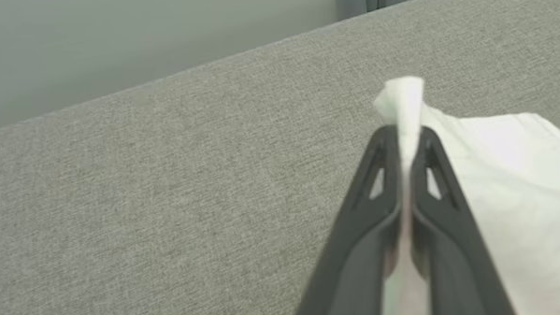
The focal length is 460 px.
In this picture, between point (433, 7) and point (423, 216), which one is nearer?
point (423, 216)

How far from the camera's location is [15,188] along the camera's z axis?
26.2 centimetres

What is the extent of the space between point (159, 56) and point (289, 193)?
43.6 centimetres

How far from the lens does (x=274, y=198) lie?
22.7 cm

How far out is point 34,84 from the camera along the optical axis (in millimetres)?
597

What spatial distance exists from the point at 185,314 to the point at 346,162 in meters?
0.10

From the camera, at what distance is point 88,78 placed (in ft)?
2.00

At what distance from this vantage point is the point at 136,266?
0.733ft

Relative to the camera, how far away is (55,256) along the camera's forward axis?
0.23 metres

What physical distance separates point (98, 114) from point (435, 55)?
197 millimetres

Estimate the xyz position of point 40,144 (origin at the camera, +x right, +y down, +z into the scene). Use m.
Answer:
(-0.127, -0.008, 0.280)

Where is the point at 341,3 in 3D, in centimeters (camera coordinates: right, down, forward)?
(8.0, -20.8, 59.7)

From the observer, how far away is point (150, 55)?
1.983ft

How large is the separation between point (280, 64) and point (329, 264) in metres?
0.22

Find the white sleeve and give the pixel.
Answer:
(532, 207)

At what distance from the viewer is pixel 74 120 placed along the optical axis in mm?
287

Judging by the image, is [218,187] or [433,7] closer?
[218,187]

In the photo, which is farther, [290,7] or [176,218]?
[290,7]
